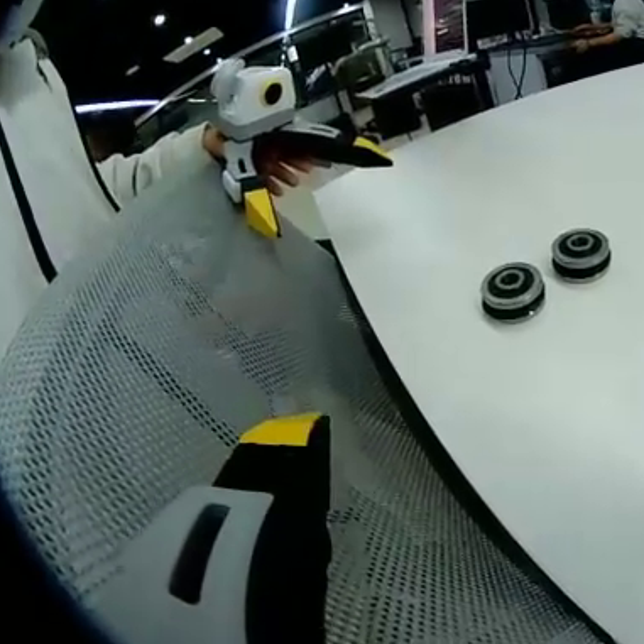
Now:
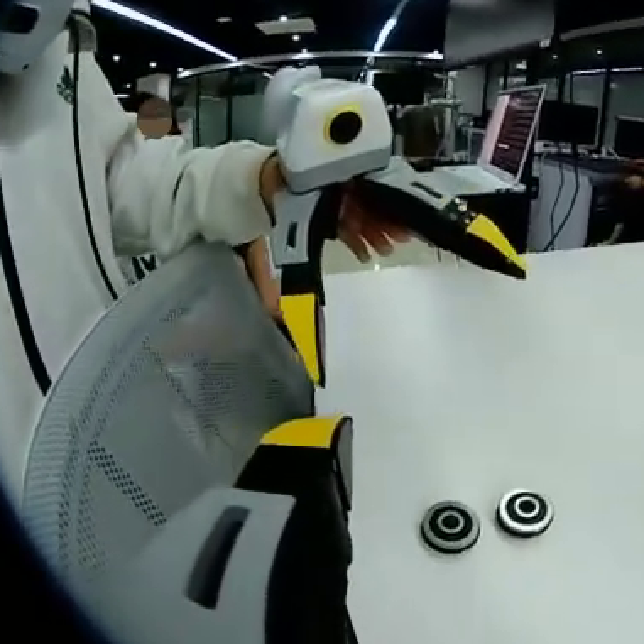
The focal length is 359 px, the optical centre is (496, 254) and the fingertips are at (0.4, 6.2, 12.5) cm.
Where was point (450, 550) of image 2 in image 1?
[519, 309]
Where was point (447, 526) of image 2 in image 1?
[506, 284]
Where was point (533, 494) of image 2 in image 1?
[583, 231]
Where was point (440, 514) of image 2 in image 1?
[496, 277]
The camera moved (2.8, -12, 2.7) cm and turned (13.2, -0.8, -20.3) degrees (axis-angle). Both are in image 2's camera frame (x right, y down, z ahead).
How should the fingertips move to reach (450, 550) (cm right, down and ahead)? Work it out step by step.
Match in image 1: (519, 309)
Lens distortion: too large to triangulate
Depth by eye ≈ 19.0 cm
Right of the camera ≈ -3.3 cm
Down from the camera ≈ 21.2 cm
Offset = (right, down, depth) - fingertips = (-3.3, 21.2, 19.0) - (0.4, 6.2, 12.5) = (-3.7, 15.0, 6.5) cm
Between the fingers? no
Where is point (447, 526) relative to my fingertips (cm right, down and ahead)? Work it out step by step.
Match in image 1: (506, 284)
Lens distortion: too large to triangulate
Depth by eye ≈ 20.2 cm
Right of the camera ≈ -3.5 cm
Down from the camera ≈ 19.6 cm
Offset = (right, down, depth) - fingertips = (-3.5, 19.6, 20.2) - (0.4, 6.2, 12.5) = (-3.9, 13.4, 7.7) cm
Between the fingers? no
